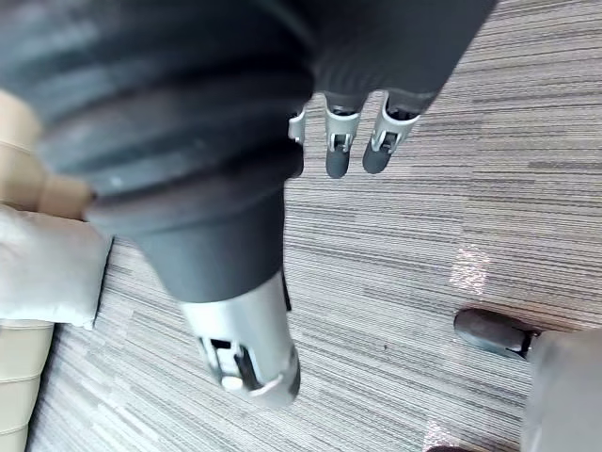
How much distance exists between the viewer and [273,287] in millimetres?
55

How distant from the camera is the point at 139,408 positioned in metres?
0.85

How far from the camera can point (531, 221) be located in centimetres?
49.3

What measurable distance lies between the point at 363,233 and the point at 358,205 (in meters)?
0.07

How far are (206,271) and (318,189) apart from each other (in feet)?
2.24

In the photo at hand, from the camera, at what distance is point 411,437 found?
52.3 cm

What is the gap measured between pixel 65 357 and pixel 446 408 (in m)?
1.29

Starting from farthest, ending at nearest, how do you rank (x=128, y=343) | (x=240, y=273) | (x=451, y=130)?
(x=128, y=343)
(x=451, y=130)
(x=240, y=273)

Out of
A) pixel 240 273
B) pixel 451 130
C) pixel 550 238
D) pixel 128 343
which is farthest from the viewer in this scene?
pixel 128 343

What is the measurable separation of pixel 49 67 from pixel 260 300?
4.3cm

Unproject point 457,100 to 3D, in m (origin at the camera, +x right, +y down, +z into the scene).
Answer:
(0.345, -0.287, 0.592)

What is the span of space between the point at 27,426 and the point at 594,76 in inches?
77.89

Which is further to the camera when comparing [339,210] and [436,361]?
[339,210]

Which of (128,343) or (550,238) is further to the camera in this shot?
(128,343)

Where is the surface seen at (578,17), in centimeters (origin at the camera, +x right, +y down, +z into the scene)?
(54.8, -42.3, 51.6)

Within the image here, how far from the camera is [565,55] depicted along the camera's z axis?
1.691ft

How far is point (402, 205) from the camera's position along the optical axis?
0.60m

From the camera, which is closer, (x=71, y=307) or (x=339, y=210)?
(x=339, y=210)

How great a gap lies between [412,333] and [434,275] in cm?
12.1

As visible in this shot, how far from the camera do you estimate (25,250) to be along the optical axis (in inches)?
35.45

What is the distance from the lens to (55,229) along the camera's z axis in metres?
0.99

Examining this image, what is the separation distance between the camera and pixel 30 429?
1083mm

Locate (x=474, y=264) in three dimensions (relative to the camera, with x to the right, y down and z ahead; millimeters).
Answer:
(335, 50, 523)
